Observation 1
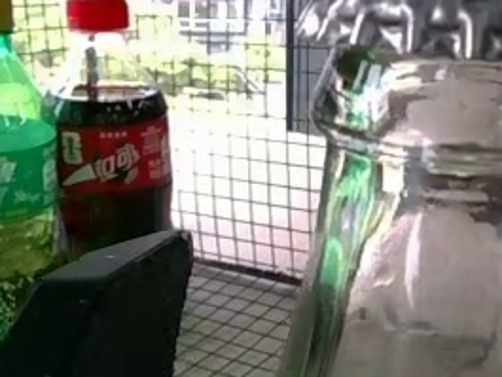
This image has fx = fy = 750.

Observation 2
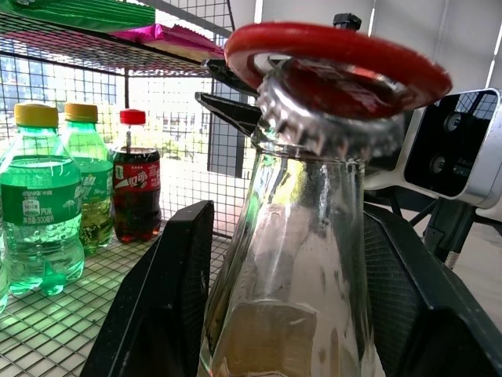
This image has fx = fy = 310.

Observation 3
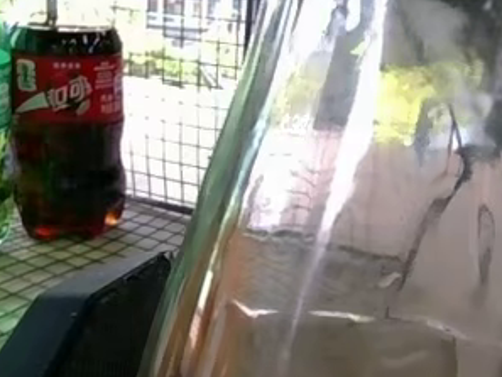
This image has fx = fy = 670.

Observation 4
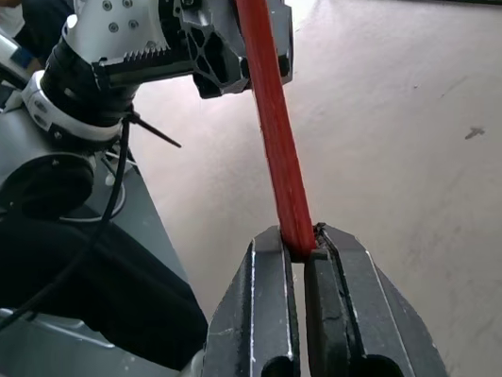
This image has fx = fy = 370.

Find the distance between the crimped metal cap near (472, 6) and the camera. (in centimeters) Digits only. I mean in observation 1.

7.8

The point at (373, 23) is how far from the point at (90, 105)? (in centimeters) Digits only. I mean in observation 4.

22.4

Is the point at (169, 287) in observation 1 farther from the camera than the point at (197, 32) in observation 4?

no

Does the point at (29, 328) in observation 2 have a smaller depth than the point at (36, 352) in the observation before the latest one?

no

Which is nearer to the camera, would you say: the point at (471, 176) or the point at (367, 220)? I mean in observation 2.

point at (367, 220)

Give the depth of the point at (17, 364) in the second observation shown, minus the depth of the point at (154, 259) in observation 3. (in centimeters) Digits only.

10.6

